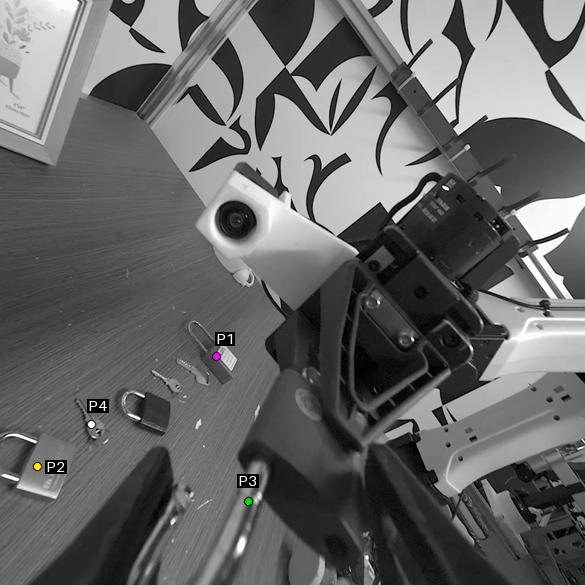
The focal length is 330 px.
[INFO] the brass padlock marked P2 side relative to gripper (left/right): left
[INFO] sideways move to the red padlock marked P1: left by 6 cm
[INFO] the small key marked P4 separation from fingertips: 24 cm
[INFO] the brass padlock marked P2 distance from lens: 22 cm
